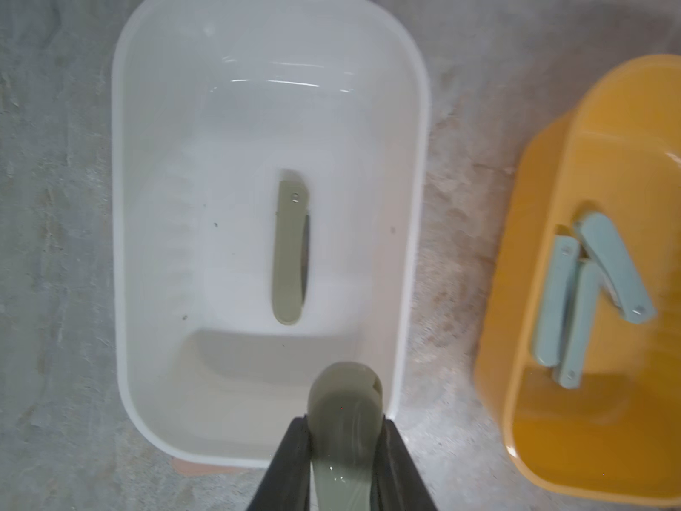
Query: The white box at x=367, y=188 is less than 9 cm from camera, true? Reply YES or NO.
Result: NO.
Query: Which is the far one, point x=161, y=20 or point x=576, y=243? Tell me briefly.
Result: Point x=576, y=243, I'd say.
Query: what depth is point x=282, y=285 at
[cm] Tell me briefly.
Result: Approximately 21.4 cm.
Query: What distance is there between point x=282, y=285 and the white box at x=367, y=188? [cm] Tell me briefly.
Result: Roughly 9.3 cm in a straight line.
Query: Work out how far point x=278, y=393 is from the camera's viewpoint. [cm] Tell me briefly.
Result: 22.3 cm from the camera.
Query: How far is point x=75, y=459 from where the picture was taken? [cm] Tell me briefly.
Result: Roughly 23.0 cm from the viewpoint.
